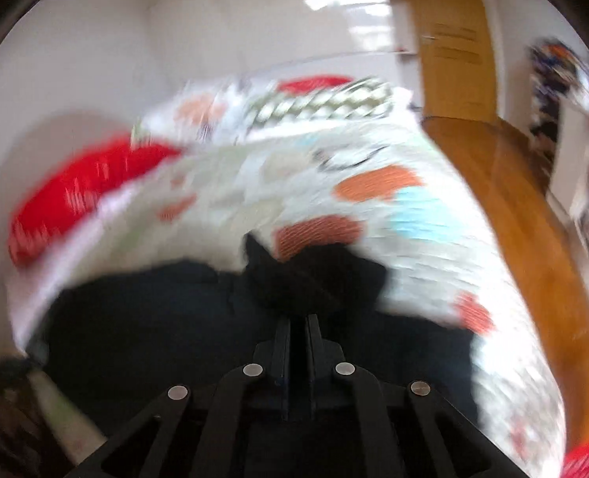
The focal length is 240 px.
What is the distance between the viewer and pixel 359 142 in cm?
39.1

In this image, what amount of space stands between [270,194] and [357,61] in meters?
1.975

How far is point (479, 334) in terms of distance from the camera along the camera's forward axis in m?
0.127

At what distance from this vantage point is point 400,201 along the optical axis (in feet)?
0.803

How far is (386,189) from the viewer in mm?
262

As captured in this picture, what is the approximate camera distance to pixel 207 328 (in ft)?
0.521

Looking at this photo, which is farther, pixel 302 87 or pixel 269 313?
pixel 302 87

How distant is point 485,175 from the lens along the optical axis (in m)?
1.159

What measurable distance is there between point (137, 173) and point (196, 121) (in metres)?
0.280

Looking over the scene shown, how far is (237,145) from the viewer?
0.566 meters

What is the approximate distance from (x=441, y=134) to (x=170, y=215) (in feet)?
7.358

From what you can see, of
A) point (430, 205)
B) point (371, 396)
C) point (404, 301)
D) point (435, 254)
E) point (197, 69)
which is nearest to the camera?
point (371, 396)

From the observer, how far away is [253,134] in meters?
0.605

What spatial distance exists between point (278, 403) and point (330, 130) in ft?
1.687

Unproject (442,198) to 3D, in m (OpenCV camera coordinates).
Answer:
(0.171, -0.050, 0.241)

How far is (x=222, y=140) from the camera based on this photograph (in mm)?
670

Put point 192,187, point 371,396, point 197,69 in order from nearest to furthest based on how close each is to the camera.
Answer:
point 371,396 → point 192,187 → point 197,69

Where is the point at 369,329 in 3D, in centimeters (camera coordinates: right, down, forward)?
(4.7, 5.6, 13.8)

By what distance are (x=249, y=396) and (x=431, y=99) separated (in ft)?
9.809

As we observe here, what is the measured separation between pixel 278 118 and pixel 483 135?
227.9 centimetres

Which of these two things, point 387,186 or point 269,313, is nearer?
point 269,313

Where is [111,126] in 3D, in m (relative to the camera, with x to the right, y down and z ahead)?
(-1.471, -0.965, 1.397)
